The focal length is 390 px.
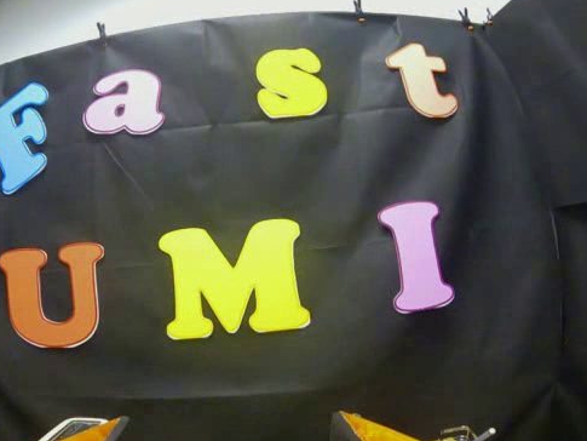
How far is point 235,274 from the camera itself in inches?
33.31

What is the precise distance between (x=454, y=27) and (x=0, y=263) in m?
1.499

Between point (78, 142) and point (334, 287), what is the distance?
75.3 centimetres

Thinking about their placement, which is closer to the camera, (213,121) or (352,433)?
(352,433)

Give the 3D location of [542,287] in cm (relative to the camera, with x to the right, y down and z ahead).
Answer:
(64.3, 17.1, 82.5)

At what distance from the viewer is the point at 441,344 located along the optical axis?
0.846m

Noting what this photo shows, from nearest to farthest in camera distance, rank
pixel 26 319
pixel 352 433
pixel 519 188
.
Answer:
pixel 352 433, pixel 26 319, pixel 519 188

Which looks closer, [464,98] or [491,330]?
[491,330]

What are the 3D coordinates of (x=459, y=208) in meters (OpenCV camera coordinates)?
(0.408, -0.039, 0.890)

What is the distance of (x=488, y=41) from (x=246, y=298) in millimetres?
1099

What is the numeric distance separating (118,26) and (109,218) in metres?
0.699

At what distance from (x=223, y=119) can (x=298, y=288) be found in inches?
19.19

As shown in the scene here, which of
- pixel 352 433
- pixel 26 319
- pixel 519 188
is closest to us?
pixel 352 433

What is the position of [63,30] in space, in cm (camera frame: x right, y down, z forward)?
(-78.0, -80.9, 105.7)

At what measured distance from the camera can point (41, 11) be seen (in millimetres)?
1098

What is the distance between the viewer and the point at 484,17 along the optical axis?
1.007 meters

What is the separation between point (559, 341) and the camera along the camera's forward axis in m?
0.781

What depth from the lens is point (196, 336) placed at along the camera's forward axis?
81.6cm

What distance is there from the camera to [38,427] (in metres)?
0.708

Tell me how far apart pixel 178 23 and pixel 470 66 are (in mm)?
825

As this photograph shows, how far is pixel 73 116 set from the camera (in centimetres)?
86.5

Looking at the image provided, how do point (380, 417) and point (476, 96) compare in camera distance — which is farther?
point (476, 96)

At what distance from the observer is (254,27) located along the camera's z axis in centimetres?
94.0
